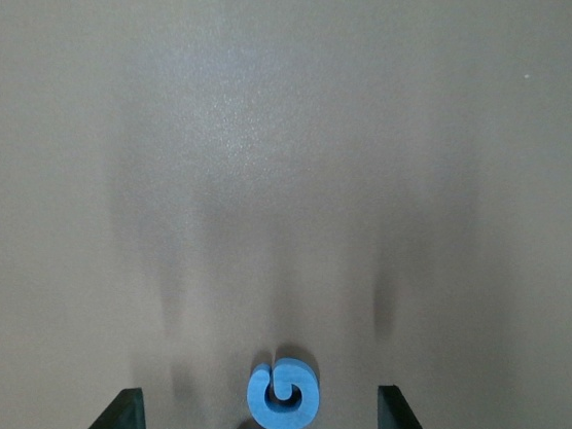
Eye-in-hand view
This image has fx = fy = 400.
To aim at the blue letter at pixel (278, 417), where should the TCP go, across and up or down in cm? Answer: 0.7cm right, then 1.5cm down
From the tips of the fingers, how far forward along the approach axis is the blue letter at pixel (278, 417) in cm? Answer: 0.8cm
